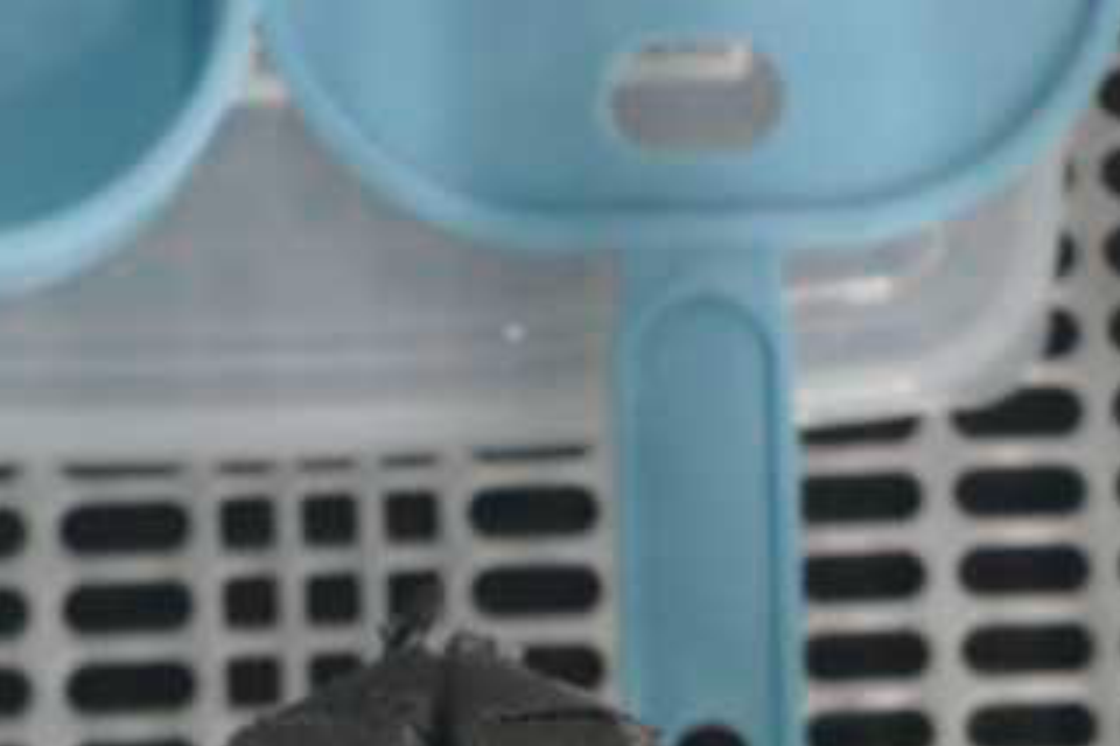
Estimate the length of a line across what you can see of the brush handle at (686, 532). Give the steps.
True size ≈ 2.5 cm
Edges: (618, 534), (796, 530)
Size in the image = √((796 - 618)² + (534 - 530)²) = 178 px
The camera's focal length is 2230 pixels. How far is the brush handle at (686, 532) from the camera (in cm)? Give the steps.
Distance = focal length × true size / size in the image = 2230 × 2.5 / 178 = 31.3 cm
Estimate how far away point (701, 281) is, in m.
0.316
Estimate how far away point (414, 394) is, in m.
0.326
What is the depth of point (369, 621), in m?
0.403
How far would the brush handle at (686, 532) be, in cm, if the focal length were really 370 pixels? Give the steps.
Distance = focal length × true size / size in the image = 370 × 2.5 / 178 = 5.2 cm
